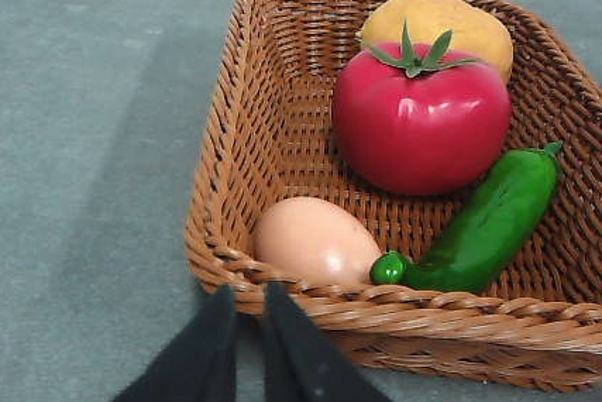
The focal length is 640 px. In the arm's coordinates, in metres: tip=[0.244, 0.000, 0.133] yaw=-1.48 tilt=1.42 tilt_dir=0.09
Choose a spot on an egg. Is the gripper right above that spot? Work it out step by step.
Egg: pixel (316, 241)
Going straight down, the gripper lands: below the picture
Error right in the picture ~ 0.029 m
Error up in the picture ~ 0.112 m
Picture right, in the arm's axes = (cos(yaw), sin(yaw)) = (cos(-1.48), sin(-1.48)) = (0.091, -0.996)
Picture up, in the arm's axes = (-sin(yaw), cos(yaw)) = (0.996, 0.091)
Move = error right * picture right + error up * picture up = 0.029 * (0.091, -0.996) + 0.112 * (0.996, 0.091) = (0.114, -0.019) m
Target = tip + move = (0.244, 0.000) + (0.114, -0.019) = (0.358, -0.019) m
Length of the move = sqrt(0.114**2 + (-0.019)**2) = 0.116 m
Lined up (within 0.02 m)? 0.116 >= 0.02, so no
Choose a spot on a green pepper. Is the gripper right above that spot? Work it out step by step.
Green pepper: pixel (488, 220)
Going straight down, the gripper lands: below the picture
Error right in the picture ~ 0.108 m
Error up in the picture ~ 0.140 m
Picture right, in the arm's axes = (cos(yaw), sin(yaw)) = (cos(-1.48), sin(-1.48)) = (0.091, -0.996)
Picture up, in the arm's axes = (-sin(yaw), cos(yaw)) = (0.996, 0.091)
Move = error right * picture right + error up * picture up = 0.108 * (0.091, -0.996) + 0.140 * (0.996, 0.091) = (0.149, -0.095) m
Target = tip + move = (0.244, 0.000) + (0.149, -0.095) = (0.393, -0.095) m
Length of the move = sqrt(0.149**2 + (-0.095)**2) = 0.177 m
Lined up (within 0.02 m)? 0.177 >= 0.02, so no
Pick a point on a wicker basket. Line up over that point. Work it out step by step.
Wicker basket: pixel (240, 140)
Going straight down, the gripper lands: below the picture
Error right in the picture ~ -0.003 m
Error up in the picture ~ 0.161 m
Picture right, in the arm's axes = (cos(yaw), sin(yaw)) = (cos(-1.48), sin(-1.48)) = (0.091, -0.996)
Picture up, in the arm's axes = (-sin(yaw), cos(yaw)) = (0.996, 0.091)
Move = error right * picture right + error up * picture up = -0.003 * (0.091, -0.996) + 0.161 * (0.996, 0.091) = (0.160, 0.018) m
Target = tip + move = (0.244, 0.000) + (0.160, 0.018) = (0.404, 0.018) m
Length of the move = sqrt(0.160**2 + 0.018**2) = 0.161 m
Lined up to begin with (within 0.02 m)? 0.161 >= 0.02, so no
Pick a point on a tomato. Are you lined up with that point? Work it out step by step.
Tomato: pixel (420, 120)
Going straight down, the gripper lands: below the picture
Error right in the picture ~ 0.083 m
Error up in the picture ~ 0.180 m
Picture right, in the arm's axes = (cos(yaw), sin(yaw)) = (cos(-1.48), sin(-1.48)) = (0.091, -0.996)
Picture up, in the arm's axes = (-sin(yaw), cos(yaw)) = (0.996, 0.091)
Move = error right * picture right + error up * picture up = 0.083 * (0.091, -0.996) + 0.180 * (0.996, 0.091) = (0.187, -0.066) m
Target = tip + move = (0.244, 0.000) + (0.187, -0.066) = (0.431, -0.066) m
Length of the move = sqrt(0.187**2 + (-0.066)**2) = 0.198 m
Lined up (within 0.02 m)? 0.198 >= 0.02, so no
